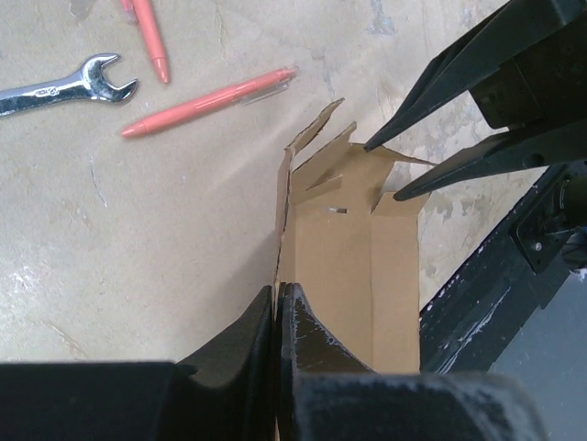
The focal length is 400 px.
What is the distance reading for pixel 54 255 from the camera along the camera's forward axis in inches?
10.44

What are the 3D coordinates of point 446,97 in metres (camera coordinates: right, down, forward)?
(0.080, -0.064, 0.204)

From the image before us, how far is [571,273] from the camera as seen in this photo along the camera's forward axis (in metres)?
0.480

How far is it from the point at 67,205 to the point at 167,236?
0.223 ft

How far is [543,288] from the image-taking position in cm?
45.8

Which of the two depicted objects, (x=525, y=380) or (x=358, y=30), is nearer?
(x=358, y=30)

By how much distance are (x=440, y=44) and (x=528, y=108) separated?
0.719ft

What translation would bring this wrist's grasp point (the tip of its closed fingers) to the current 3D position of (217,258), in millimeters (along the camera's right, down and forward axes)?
(-55, 4, 161)

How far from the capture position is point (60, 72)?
263 mm

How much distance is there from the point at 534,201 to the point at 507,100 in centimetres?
28.4

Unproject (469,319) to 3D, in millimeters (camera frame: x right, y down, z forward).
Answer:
(189, 106, 415)

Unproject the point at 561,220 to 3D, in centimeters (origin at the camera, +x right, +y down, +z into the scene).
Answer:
(31.5, -0.1, 44.9)

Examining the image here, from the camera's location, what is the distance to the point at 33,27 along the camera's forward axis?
10.11 inches

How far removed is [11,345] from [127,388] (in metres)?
0.287

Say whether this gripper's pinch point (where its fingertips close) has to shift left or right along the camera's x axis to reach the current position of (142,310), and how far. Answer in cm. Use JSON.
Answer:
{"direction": "left", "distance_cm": 10.6}

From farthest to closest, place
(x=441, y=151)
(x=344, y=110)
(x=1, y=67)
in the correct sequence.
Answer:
(x=441, y=151) → (x=344, y=110) → (x=1, y=67)

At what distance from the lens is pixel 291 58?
1.080 feet

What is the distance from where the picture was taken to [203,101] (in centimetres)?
29.3

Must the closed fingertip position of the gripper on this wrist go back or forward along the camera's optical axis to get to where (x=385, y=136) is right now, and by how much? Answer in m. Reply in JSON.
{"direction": "forward", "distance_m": 0.083}

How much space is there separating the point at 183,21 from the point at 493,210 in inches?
14.20

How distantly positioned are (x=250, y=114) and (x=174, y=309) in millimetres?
162

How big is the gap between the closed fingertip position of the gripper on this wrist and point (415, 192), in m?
0.128

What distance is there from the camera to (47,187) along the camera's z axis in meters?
0.262

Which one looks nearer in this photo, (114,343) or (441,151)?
(114,343)

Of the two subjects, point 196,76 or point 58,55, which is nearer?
point 58,55

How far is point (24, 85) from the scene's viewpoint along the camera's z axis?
0.836 feet

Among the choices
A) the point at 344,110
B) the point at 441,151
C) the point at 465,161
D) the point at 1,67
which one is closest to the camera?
the point at 465,161
